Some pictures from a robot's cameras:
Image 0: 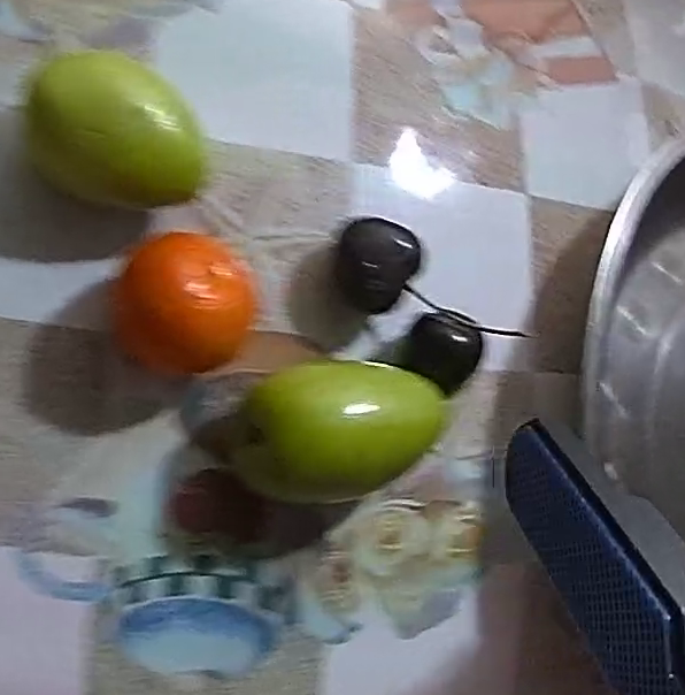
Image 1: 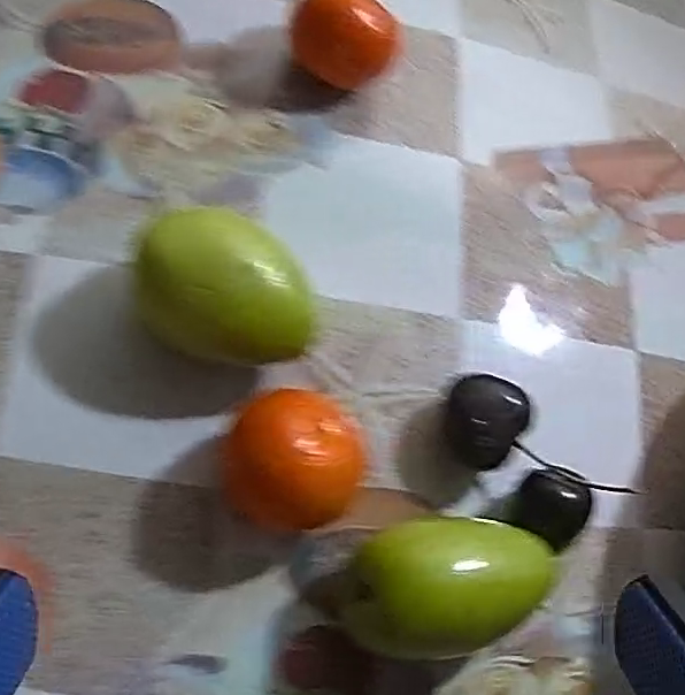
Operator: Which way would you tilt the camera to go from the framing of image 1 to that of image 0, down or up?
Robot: down
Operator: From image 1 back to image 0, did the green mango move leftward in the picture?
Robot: yes
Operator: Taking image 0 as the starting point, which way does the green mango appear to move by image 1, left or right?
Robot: right
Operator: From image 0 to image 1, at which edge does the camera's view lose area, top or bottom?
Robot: bottom
